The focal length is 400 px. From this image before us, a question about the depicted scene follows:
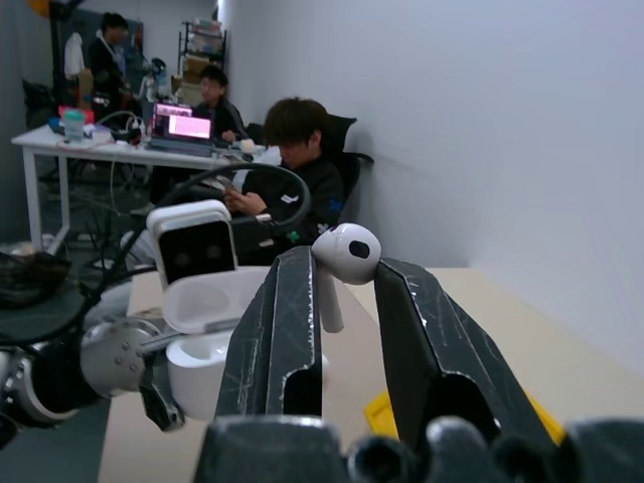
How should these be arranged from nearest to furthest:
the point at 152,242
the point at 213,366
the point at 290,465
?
the point at 290,465
the point at 213,366
the point at 152,242

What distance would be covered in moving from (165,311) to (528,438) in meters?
0.183

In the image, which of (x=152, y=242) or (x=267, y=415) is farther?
(x=152, y=242)

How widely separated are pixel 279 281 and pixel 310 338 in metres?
0.018

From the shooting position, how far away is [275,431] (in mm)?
45

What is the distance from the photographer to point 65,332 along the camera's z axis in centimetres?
30.4

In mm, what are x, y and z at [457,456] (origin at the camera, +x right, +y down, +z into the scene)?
(17, 26, 47)

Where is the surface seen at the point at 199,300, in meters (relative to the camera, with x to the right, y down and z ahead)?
(-0.060, 0.031, 0.204)

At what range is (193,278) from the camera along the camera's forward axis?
20.7 cm

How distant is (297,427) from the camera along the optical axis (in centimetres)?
4.6

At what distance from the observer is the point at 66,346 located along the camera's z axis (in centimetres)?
30.1

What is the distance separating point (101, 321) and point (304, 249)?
0.274 metres

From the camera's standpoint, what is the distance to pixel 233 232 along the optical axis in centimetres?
23.8

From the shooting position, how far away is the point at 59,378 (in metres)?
0.300

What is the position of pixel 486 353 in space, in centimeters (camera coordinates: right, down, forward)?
(2.7, 1.8, 6.4)

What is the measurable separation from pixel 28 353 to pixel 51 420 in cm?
5.5

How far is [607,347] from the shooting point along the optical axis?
0.652 metres

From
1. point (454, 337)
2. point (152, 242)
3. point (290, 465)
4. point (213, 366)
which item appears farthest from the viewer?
point (152, 242)

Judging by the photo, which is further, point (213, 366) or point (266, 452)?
point (213, 366)

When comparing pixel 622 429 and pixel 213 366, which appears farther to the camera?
pixel 213 366

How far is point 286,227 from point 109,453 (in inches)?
11.13

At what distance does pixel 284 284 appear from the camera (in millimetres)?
76
